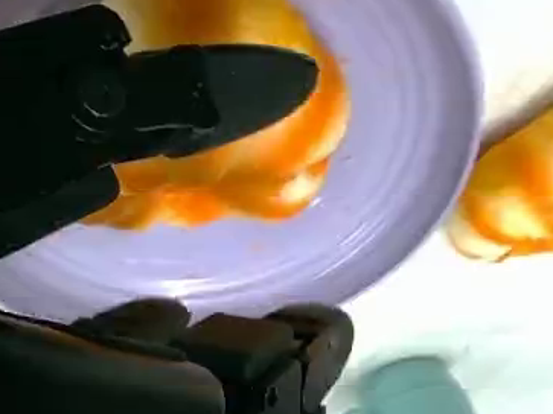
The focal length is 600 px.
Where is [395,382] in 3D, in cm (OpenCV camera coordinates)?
(7.5, 11.1, 37.6)

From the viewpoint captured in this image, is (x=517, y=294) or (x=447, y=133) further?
(x=517, y=294)

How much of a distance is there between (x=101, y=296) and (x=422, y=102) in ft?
0.51

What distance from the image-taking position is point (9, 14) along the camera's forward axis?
6.39 inches

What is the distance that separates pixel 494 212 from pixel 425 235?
29 millimetres

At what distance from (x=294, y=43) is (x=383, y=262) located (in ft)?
0.42

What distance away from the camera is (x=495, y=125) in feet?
0.83

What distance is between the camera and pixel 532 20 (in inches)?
8.62

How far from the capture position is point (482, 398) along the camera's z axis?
45.2cm

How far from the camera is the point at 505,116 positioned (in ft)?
0.82

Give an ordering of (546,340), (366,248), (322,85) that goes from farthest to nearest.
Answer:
(546,340) → (366,248) → (322,85)

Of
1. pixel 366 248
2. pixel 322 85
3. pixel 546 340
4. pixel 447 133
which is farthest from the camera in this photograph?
pixel 546 340

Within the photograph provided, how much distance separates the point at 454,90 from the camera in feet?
0.68

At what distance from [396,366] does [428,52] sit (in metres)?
0.24

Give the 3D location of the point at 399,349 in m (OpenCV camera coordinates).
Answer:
(0.076, 0.089, 0.372)

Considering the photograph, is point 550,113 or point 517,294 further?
point 517,294

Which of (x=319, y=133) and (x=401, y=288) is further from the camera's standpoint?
(x=401, y=288)

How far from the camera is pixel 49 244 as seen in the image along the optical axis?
0.763 ft

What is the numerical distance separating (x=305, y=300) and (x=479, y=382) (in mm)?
219

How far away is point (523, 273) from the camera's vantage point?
336 millimetres

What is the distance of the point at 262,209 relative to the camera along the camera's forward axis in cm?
20.8

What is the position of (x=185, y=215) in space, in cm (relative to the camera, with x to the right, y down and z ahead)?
(-3.4, 0.3, 22.1)

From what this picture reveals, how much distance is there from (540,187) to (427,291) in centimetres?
10.7
